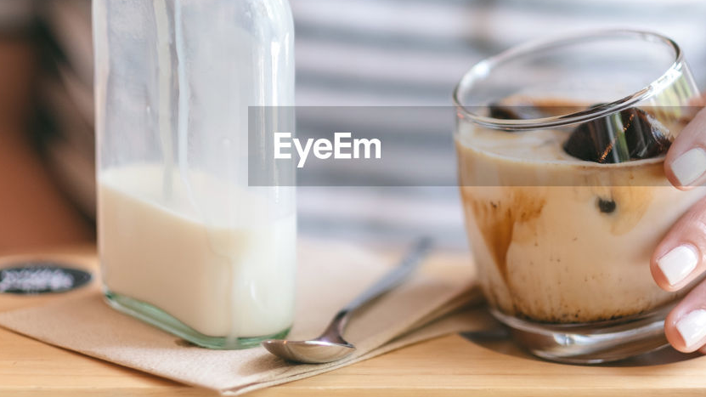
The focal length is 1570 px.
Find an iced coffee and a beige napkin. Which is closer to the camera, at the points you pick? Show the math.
Iced coffee: at (573, 193), depth ≈ 49.0 cm
Beige napkin: at (314, 308), depth ≈ 54.8 cm
Depths: 49.0 < 54.8
Answer: iced coffee
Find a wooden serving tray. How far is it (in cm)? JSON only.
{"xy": [375, 391], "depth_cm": 48.6}
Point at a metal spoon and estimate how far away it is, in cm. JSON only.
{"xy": [340, 321], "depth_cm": 52.8}
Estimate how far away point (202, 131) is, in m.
0.494
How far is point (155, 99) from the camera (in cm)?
50.3
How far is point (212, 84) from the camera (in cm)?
49.1
